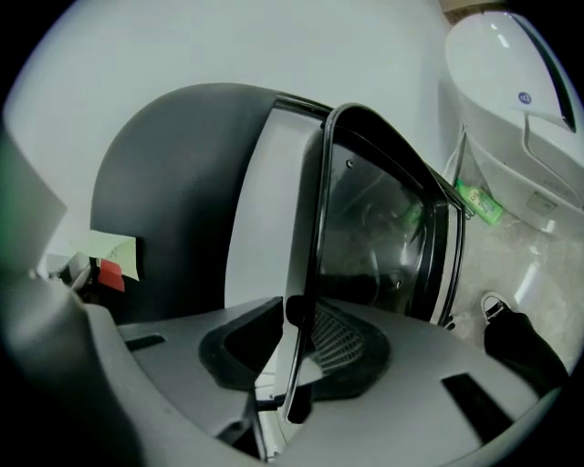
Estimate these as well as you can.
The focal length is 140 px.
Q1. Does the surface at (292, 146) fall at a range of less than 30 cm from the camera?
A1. yes

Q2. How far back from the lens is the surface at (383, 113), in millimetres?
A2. 198 mm.

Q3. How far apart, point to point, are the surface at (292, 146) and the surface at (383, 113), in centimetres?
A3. About 21.7 cm apart.

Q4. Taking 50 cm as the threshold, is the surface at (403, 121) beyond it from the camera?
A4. no

